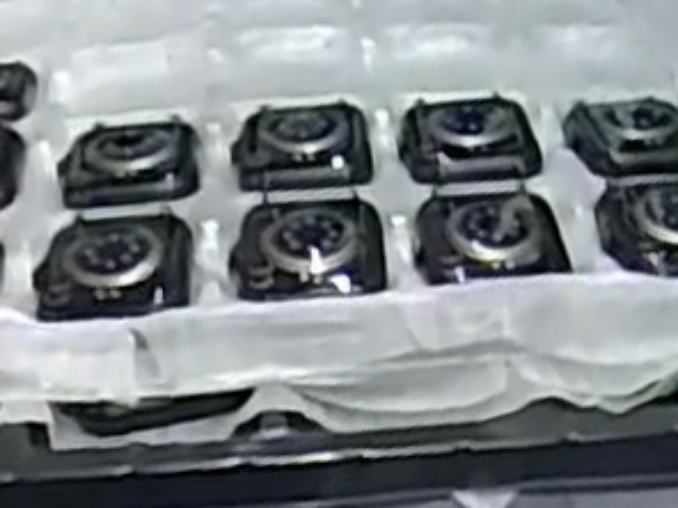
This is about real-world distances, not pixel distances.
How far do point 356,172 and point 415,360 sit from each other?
0.236ft

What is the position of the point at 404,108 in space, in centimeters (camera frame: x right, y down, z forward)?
(1.9, -4.3, 45.4)

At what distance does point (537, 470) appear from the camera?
358mm

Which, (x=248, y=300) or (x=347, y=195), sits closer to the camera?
(x=248, y=300)

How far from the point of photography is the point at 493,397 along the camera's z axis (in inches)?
14.32

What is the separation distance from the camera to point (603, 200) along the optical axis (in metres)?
0.412

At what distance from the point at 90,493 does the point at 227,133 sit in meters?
0.134

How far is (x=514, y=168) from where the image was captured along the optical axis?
41.7cm

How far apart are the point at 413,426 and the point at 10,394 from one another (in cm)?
9.5

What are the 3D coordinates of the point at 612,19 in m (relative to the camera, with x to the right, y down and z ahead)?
(0.093, -0.080, 0.523)

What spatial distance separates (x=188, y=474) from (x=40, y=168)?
0.451ft

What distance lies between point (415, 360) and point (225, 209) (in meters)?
0.074

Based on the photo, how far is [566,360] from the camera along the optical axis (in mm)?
370

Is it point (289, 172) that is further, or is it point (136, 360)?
point (289, 172)

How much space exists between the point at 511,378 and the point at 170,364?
0.082 meters

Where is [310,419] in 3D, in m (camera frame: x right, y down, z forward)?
(-0.007, 0.039, 0.363)

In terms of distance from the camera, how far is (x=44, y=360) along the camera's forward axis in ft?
1.229

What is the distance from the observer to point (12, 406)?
0.368 meters

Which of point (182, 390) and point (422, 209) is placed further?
point (422, 209)

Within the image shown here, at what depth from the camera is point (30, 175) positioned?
1.484 ft

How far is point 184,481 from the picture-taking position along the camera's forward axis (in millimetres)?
352
